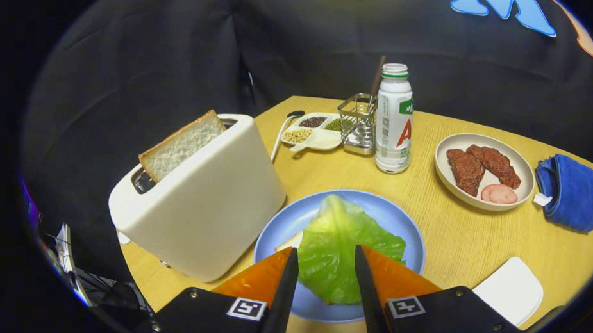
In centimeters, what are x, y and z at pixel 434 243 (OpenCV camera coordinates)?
(17.8, 12.0, 21.0)

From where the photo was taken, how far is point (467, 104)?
420 mm

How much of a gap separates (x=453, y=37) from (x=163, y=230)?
727 mm

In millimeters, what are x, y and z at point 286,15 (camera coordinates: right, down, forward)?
(-67, -607, 536)

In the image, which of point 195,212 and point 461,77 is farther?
point 461,77

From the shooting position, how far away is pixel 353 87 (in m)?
0.616

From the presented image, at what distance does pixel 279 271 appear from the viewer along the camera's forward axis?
10.6cm

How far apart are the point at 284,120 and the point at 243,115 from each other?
0.380 meters

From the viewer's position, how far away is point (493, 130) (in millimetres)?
353

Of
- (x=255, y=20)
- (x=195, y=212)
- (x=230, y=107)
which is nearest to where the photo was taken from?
(x=195, y=212)

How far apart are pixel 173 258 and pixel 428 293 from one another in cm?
23.3

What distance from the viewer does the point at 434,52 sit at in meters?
0.382

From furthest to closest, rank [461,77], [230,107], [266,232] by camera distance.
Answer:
[230,107] > [461,77] > [266,232]

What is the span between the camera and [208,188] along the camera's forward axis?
204 millimetres

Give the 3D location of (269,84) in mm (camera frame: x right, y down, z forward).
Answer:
(-128, -404, 824)

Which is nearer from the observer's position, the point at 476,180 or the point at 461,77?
the point at 476,180

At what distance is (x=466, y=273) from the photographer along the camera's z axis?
154mm

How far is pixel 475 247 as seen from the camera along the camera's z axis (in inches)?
6.90

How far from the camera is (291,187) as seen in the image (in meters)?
0.376

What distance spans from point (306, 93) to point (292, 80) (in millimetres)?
86

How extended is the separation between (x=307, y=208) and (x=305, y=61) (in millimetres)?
609

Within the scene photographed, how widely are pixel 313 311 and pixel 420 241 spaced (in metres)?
0.154

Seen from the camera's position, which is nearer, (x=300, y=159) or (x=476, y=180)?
(x=476, y=180)
